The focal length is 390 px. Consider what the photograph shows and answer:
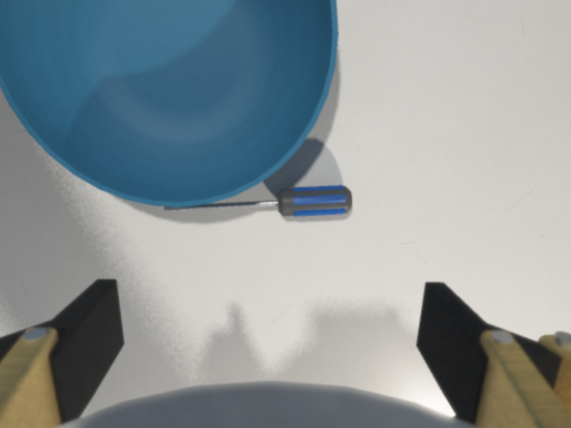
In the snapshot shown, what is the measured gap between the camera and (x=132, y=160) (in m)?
0.227

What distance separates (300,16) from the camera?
0.681ft

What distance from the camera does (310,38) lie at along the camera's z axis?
20.8cm

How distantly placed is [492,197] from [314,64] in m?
0.152

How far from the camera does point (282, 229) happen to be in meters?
0.264

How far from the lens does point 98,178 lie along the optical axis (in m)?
0.212

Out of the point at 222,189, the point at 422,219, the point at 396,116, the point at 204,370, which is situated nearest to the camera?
the point at 222,189

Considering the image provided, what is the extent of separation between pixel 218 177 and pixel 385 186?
11.0 cm

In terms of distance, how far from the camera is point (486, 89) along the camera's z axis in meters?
0.242

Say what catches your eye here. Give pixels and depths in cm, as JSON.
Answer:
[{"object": "screwdriver", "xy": [294, 201], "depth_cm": 23.9}, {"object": "bowl", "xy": [164, 77], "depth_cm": 22.8}]

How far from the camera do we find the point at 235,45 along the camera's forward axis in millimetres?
225

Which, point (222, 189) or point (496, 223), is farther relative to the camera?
point (496, 223)

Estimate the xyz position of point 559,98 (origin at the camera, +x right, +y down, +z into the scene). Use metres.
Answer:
(0.172, -0.073, 0.246)

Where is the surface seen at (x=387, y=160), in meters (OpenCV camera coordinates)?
(0.066, -0.035, 0.253)

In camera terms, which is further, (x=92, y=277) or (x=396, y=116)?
(x=92, y=277)

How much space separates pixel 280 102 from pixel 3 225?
199mm

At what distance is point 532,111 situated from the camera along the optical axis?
0.813 feet
